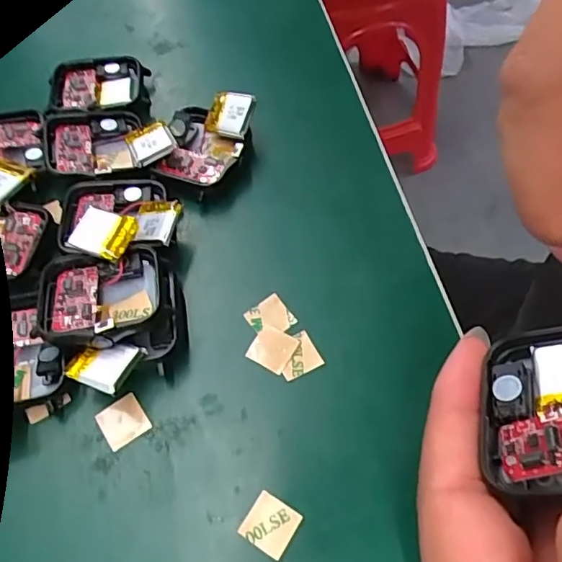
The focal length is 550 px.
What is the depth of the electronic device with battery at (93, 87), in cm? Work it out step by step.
Edges: (49, 82), (151, 75)
Physical size ≈ 4.9 cm
Size in pixels = sqrt((151 - 49)^2 + (82 - 75)^2) = 102 px
Depth = focal length * physical size / size in pixels = 550 * 4.9 / 102 = 26.4 cm
